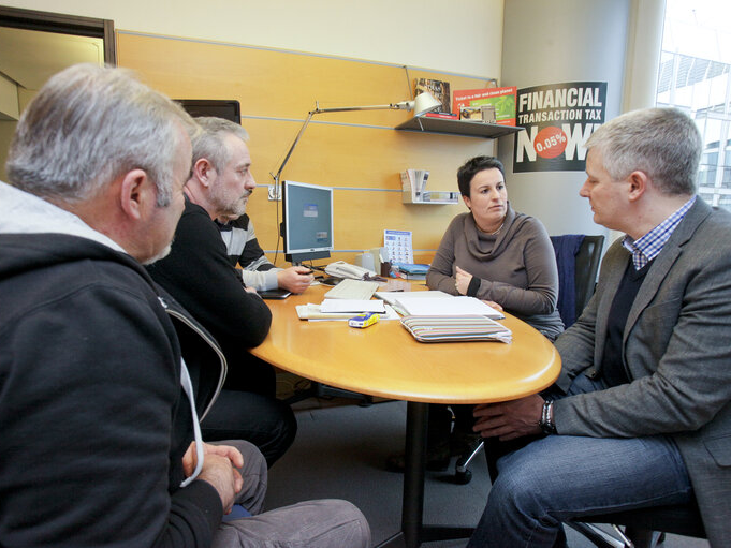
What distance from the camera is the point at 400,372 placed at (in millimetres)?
871

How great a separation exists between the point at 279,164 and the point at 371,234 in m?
0.81

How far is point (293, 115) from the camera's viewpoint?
264cm

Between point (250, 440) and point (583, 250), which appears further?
point (583, 250)

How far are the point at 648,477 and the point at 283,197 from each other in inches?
68.0

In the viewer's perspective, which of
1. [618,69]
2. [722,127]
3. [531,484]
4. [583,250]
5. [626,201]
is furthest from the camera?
[618,69]

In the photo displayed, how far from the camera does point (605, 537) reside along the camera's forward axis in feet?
4.54

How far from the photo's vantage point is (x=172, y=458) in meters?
0.61

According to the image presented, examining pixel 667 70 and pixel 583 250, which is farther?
pixel 667 70

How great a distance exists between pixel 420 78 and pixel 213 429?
2.71 metres

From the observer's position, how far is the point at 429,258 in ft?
10.2

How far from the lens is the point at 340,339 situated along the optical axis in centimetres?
110

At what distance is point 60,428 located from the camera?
379 millimetres

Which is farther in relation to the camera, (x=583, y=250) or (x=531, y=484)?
(x=583, y=250)

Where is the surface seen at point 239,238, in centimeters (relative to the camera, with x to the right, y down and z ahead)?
(-71, -20, 223)

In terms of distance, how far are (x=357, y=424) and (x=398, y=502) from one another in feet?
2.17

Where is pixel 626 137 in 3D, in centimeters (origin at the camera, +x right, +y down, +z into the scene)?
(66, -35, 103)

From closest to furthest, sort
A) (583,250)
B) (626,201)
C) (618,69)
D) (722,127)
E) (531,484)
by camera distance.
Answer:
1. (531,484)
2. (626,201)
3. (583,250)
4. (722,127)
5. (618,69)

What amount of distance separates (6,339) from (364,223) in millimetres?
2581

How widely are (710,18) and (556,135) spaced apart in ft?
3.17

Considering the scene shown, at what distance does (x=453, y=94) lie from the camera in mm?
2938

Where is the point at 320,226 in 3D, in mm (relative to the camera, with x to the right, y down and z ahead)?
(-274, -286, 2394)

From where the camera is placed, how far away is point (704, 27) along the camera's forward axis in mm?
2419
